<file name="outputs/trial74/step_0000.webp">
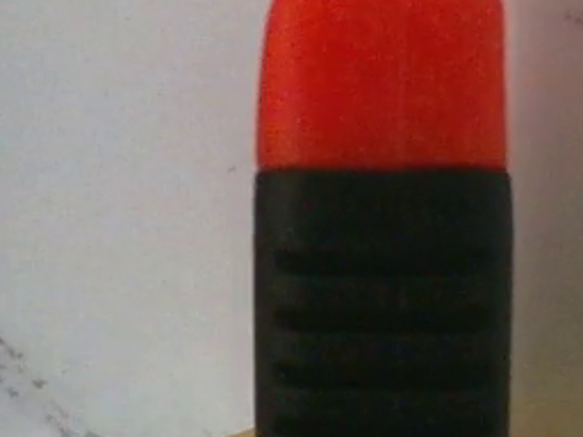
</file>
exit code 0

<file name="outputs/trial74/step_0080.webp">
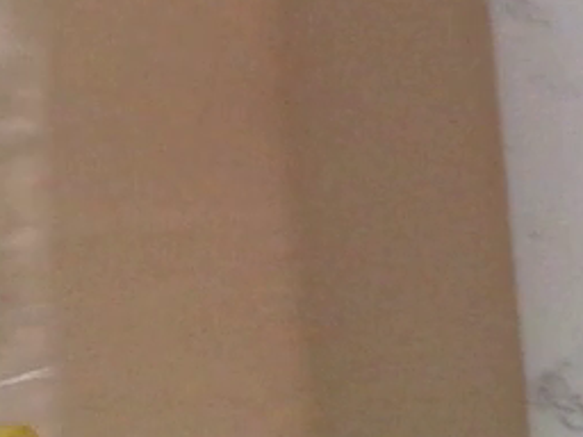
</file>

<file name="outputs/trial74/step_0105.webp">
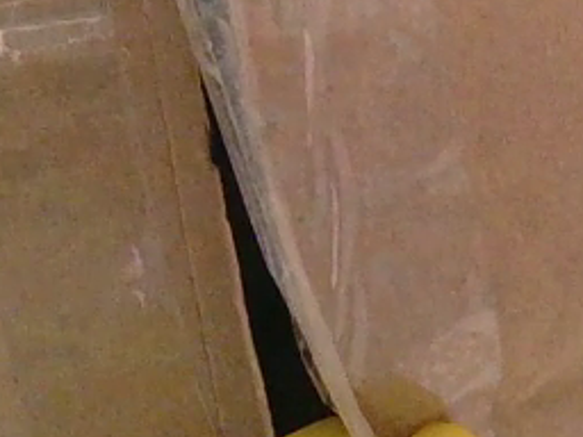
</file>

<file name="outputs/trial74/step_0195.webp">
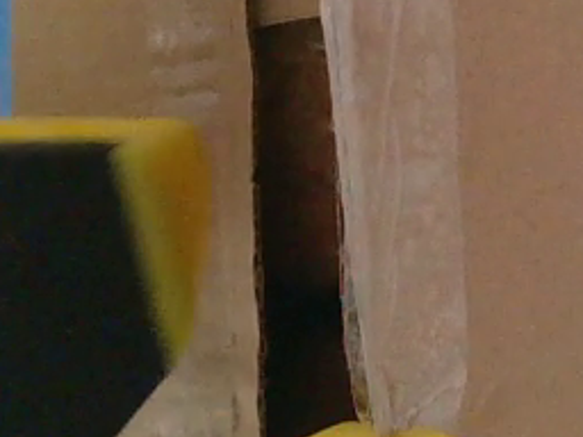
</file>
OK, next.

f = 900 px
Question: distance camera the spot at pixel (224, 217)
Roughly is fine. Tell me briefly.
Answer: The depth of the spot at pixel (224, 217) is 17 centimetres.

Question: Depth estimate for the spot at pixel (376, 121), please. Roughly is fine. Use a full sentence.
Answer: In camera coordinates, the spot at pixel (376, 121) has a depth of 9 centimetres.

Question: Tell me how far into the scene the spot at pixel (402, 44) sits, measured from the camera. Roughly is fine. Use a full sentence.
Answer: The range from the camera to the spot at pixel (402, 44) is 10 centimetres.

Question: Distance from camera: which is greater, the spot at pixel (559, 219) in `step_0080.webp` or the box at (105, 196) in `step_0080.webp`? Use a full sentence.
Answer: When the spot at pixel (559, 219) in `step_0080.webp` and the box at (105, 196) in `step_0080.webp` are compared by camera distance, the farther is the spot at pixel (559, 219) in `step_0080.webp`.

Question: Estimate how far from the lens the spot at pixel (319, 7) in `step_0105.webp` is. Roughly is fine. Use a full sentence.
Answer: The camera depth at the spot at pixel (319, 7) in `step_0105.webp` is 9 centimetres.

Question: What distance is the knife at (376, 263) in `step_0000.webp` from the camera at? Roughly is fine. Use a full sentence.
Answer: The estimated depth of the knife at (376, 263) in `step_0000.webp` from the camera is 5 centimetres.

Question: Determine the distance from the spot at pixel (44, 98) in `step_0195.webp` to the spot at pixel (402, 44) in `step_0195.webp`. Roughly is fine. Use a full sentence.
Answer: As the crow flies, the spot at pixel (44, 98) in `step_0195.webp` to the spot at pixel (402, 44) in `step_0195.webp` is 12 centimetres.

